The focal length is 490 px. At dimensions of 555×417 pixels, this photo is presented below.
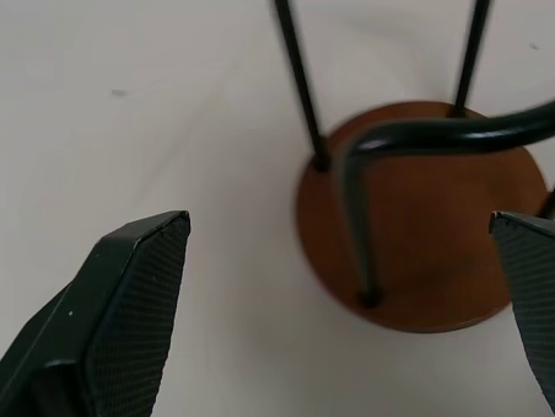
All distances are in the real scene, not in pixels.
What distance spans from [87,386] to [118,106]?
26.6 cm

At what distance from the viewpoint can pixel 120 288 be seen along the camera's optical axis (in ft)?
0.225

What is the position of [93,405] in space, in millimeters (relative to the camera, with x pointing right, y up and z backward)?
(-23, -25, -62)

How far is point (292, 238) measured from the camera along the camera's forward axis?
22.2 cm

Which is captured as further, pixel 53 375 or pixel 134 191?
pixel 134 191

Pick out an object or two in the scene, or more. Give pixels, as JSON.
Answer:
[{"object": "holder", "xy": [437, 225]}]

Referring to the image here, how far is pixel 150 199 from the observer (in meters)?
0.260

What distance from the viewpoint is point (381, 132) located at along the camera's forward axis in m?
0.098

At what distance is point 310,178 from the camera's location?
0.757 feet

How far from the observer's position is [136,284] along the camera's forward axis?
7.3cm

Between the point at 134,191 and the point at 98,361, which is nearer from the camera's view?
the point at 98,361

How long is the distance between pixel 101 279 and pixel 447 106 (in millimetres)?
196

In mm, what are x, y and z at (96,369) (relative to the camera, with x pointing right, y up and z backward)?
(-23, -20, -61)

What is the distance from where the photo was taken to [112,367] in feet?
0.214

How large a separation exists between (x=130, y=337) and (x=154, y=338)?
0.010 m

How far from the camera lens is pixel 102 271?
0.071 m

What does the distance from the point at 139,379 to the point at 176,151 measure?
20.7 centimetres
